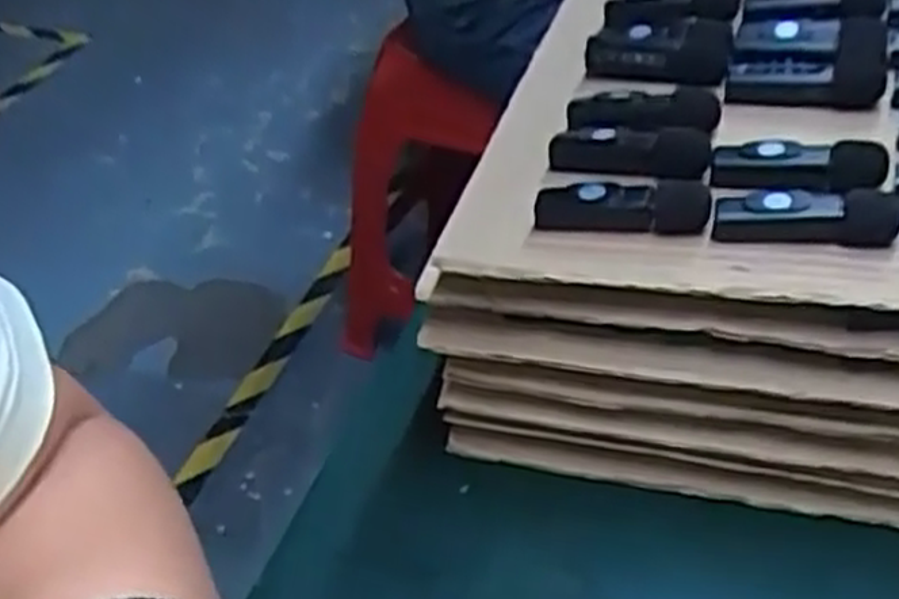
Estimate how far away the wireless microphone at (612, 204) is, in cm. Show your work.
Edges: (534, 208), (711, 208)
Actual size across the line of sight ≈ 6.9 cm
Size in the image = 711 − 534 = 177 px
Focal length ≈ 1030 px
Distance = focal length × actual size ÷ size in the image = 1030 × 6.9 ÷ 177 = 40.2 cm
